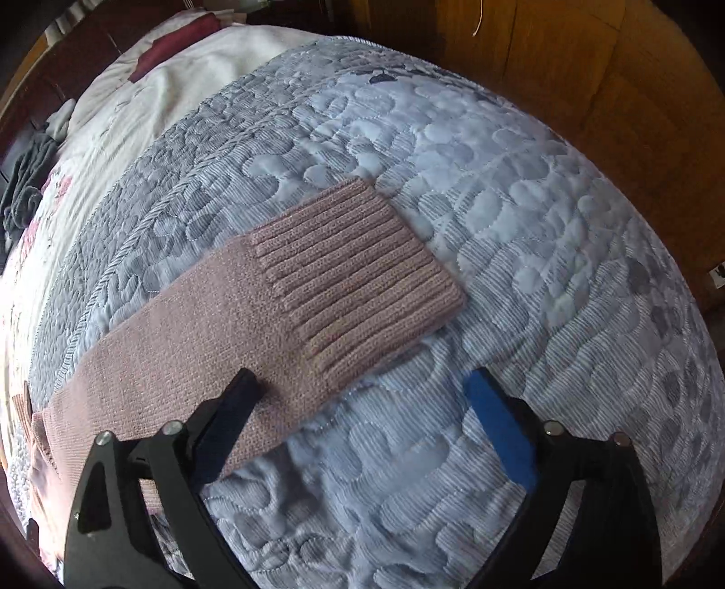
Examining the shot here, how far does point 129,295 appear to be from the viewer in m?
0.123

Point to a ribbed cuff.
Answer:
(358,272)

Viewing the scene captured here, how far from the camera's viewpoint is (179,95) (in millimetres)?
211

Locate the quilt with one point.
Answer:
(521, 227)

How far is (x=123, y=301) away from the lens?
120mm

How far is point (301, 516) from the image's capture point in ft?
0.279
